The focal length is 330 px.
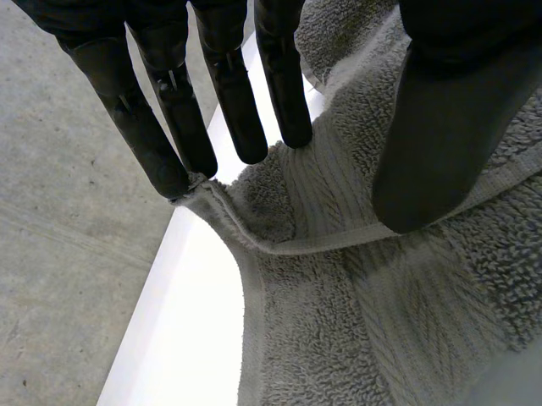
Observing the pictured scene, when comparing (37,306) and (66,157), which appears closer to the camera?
(37,306)

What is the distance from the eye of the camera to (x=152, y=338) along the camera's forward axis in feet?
1.417

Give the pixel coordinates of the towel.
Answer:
(381, 320)

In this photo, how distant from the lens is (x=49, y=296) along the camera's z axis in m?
0.494

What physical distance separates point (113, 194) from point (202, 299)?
1.087ft

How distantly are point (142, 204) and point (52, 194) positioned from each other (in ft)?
0.471

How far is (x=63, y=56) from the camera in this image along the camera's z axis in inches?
24.55

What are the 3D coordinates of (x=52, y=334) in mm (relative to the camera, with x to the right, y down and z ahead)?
(-321, 188, 481)

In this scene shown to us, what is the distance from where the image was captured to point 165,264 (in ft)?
1.752

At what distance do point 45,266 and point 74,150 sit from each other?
0.207 metres

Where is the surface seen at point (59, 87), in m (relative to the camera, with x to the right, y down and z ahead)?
(-0.388, -0.217, 0.602)

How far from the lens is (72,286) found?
515 mm

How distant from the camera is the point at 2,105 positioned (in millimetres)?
537

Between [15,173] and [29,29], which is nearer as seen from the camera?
[15,173]

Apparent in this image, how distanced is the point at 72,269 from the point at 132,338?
0.148 m

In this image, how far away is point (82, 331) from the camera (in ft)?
1.651

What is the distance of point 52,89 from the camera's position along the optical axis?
0.593 metres
